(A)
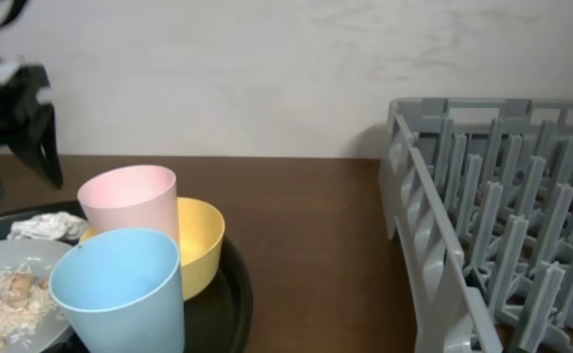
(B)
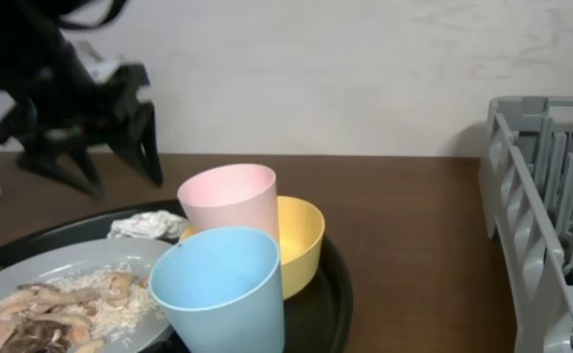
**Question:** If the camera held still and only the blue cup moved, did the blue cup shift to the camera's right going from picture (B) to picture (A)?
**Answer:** No.

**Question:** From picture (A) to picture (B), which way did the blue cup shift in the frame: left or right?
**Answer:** Right.

